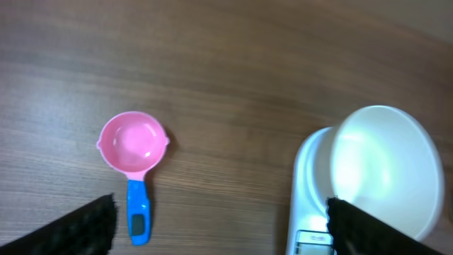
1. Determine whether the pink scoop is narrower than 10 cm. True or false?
True
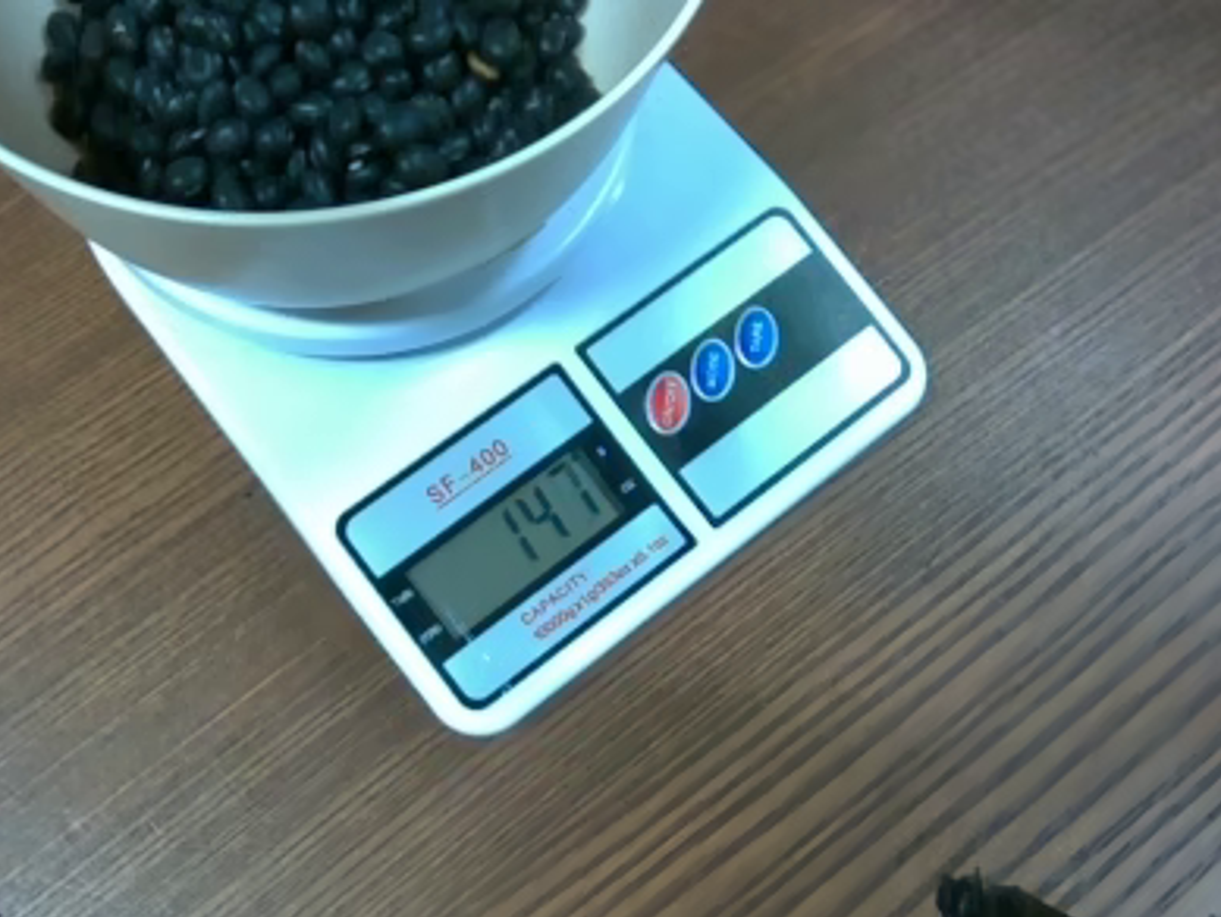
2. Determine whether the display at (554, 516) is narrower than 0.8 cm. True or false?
False
